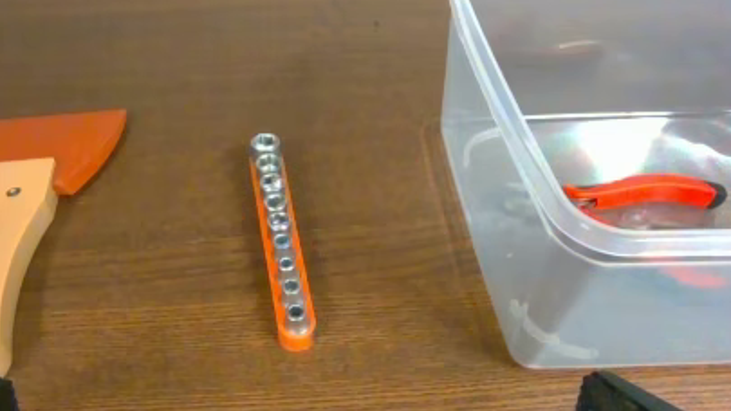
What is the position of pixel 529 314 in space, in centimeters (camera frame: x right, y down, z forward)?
(6.2, 4.2, 23.5)

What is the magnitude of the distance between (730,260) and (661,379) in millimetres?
77

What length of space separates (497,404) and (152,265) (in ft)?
0.545

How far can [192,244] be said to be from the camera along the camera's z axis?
28.6 centimetres

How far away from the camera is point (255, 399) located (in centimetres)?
23.3

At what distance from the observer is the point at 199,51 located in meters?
0.405

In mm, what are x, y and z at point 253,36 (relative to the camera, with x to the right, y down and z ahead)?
(-82, -123, 421)

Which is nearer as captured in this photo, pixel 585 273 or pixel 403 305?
pixel 585 273

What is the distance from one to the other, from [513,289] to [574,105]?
16.7 cm

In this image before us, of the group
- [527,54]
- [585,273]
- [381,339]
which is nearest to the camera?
[585,273]

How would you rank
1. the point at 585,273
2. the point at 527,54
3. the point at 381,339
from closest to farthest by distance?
1. the point at 585,273
2. the point at 381,339
3. the point at 527,54

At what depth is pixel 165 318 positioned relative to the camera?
0.255 m

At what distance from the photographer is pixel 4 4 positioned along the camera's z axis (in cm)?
44.0

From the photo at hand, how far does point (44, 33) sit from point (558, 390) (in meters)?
0.413

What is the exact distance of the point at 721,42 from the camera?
1.126ft

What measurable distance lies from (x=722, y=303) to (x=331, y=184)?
0.596ft

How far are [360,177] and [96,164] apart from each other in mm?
146

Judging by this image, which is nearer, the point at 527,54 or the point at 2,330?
the point at 2,330

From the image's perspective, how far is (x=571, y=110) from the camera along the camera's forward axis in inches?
14.43

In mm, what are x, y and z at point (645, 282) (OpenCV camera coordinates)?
(93, 26, 206)

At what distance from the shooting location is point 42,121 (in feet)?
1.081

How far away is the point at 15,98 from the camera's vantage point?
0.358m
